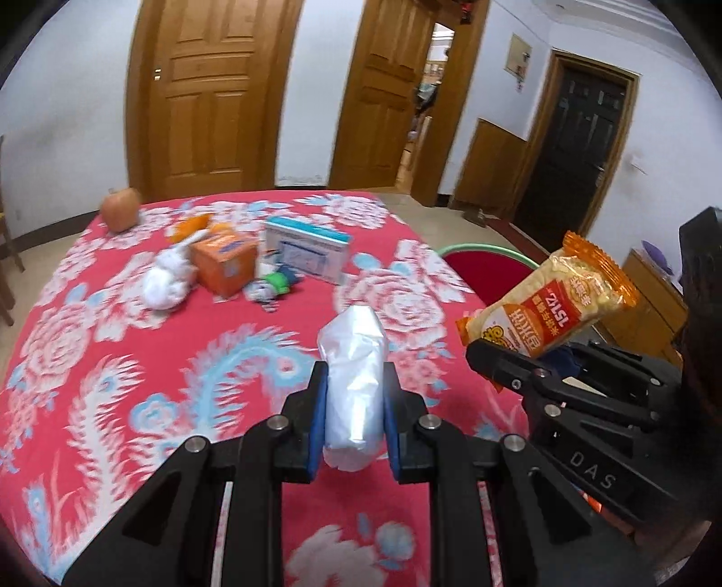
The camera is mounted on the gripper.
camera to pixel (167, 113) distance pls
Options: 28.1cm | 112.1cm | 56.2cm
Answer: 112.1cm
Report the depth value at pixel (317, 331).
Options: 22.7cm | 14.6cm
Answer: 22.7cm
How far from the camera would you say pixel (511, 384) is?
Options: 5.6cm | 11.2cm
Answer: 11.2cm
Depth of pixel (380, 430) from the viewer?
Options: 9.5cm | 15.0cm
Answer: 9.5cm
